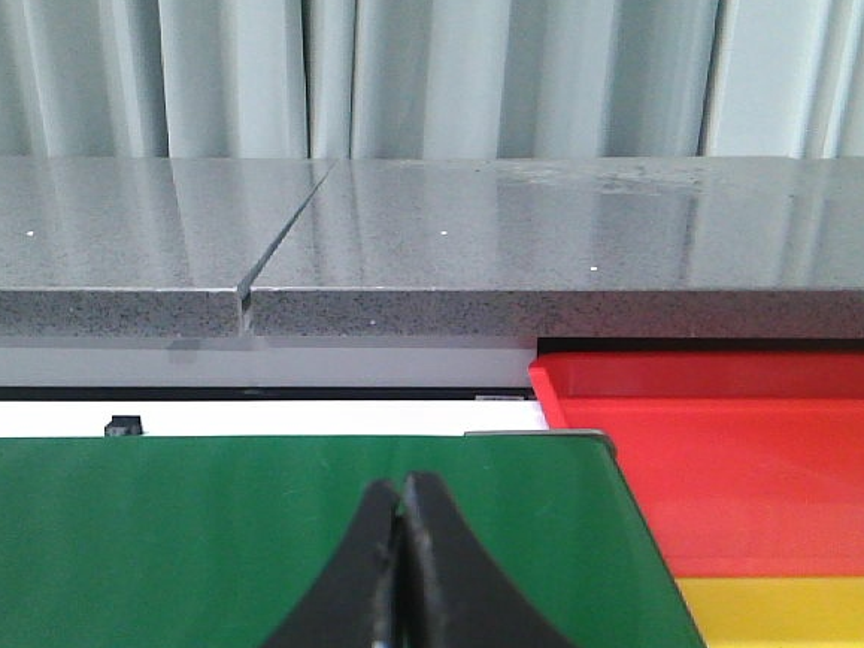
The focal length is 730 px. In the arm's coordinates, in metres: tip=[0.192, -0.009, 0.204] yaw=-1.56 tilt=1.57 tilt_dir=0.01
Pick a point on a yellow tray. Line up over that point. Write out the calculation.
Yellow tray: at (796, 638)
Going straight down, the gripper lands: below the picture
Error right in the picture ≈ 0.175 m
Error up in the picture ≈ 0.176 m
Picture right, in the arm's axes = (cos(yaw), sin(yaw)) = (cos(-1.56), sin(-1.56)) = (0.011, -1.000)
Picture up, in the arm's axes = (-sin(yaw), cos(yaw)) = (1.000, 0.011)
Move = error right × picture right + error up × picture up = 0.175 × (0.011, -1.000) + 0.176 × (1.000, 0.011) = (0.178, -0.173) m
New position = tip + move = (0.192, -0.009) + (0.178, -0.173) = (0.370, -0.182) m
Length of the move = √(0.178² + (-0.173)²) = 0.248 m
Lined up already (within 0.02 m)? 0.248 ≥ 0.02, so no
